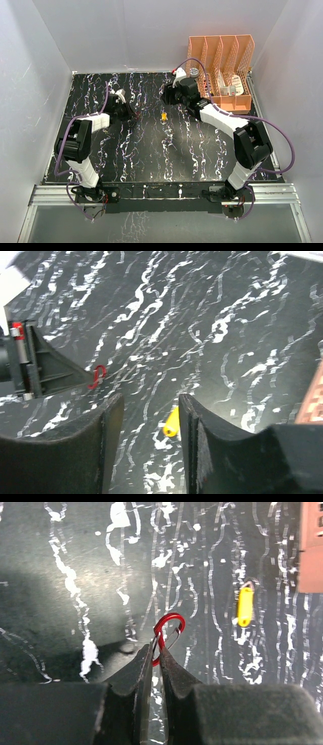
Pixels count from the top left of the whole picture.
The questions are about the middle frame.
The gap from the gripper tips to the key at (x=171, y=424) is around 0.16 m.
